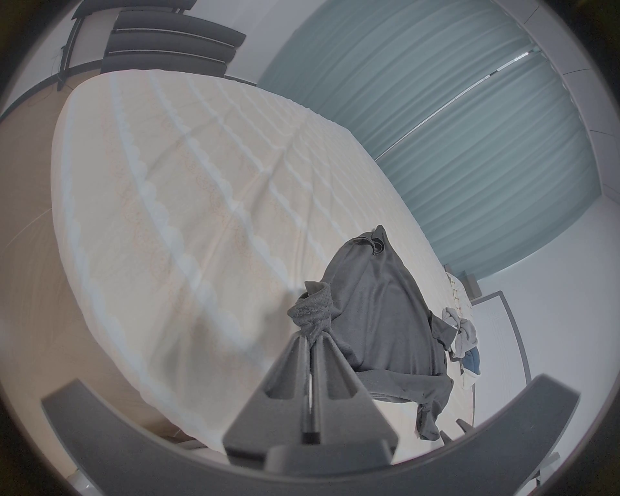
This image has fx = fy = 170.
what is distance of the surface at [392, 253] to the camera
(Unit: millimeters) 373mm.
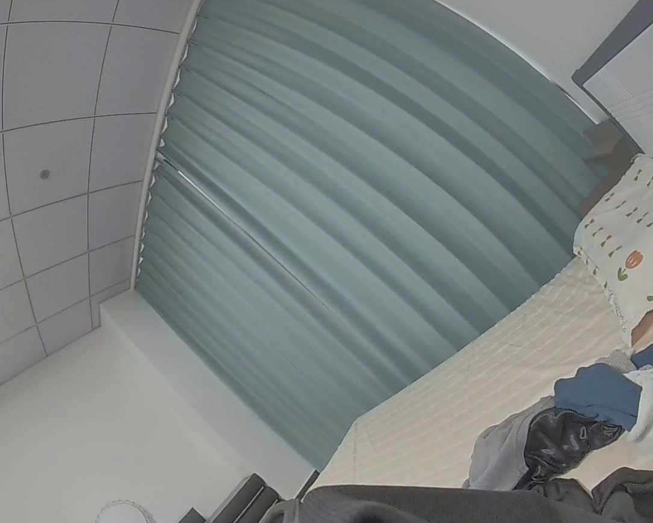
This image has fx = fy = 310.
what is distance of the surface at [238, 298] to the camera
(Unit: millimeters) 2416mm.
